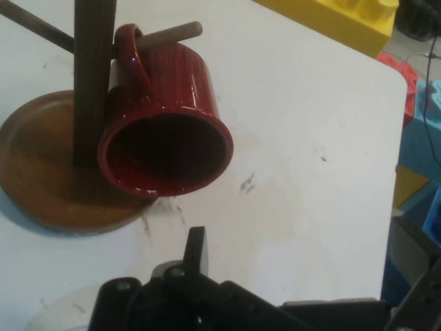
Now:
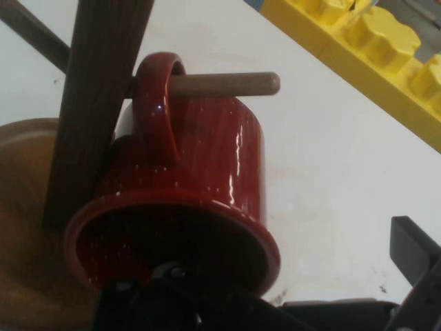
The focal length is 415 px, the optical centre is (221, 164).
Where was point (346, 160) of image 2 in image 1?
[283, 74]
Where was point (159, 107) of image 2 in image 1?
[133, 59]
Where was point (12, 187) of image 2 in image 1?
[45, 145]
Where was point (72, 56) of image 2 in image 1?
[77, 40]
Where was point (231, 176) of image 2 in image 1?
[190, 92]
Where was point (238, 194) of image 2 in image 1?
[197, 101]
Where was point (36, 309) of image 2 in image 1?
[89, 213]
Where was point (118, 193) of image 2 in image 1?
[124, 115]
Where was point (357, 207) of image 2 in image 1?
[297, 107]
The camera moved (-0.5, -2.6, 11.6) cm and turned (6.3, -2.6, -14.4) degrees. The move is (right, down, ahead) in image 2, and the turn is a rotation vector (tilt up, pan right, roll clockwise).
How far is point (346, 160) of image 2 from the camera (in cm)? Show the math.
Match in image 1: (283, 74)
Lens distortion: small
With the camera's turn undone = (283, 74) rotated by (-6.3, 2.6, 14.4) degrees = (316, 140)
Shift in x = 316 - 346 = -30 px
Pixels from centre = 316 - 221 = 95 px
Depth = (focal length * move right - pixels from centre * move ahead) / shift = (415 * (-0.5) - 95 * 11.6) / (-30) = (-207.5 - 1102) / (-30) = -1309.5 / (-30) = 43.6 cm
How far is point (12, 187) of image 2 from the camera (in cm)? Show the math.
Match in image 1: (45, 145)
Lens distortion: small
With the camera's turn undone = (45, 145) rotated by (-6.3, 2.6, 14.4) degrees = (72, 150)
Shift in x = 72 - 12 = 60 px
Pixels from centre = 72 - 221 = -149 px
Depth = (focal length * move right - pixels from centre * move ahead) / shift = (415 * (-0.5) - (-149) * 11.6) / 60 = (-207.5 - (-1728.4)) / 60 = 1520.9 / 60 = 25.3 cm
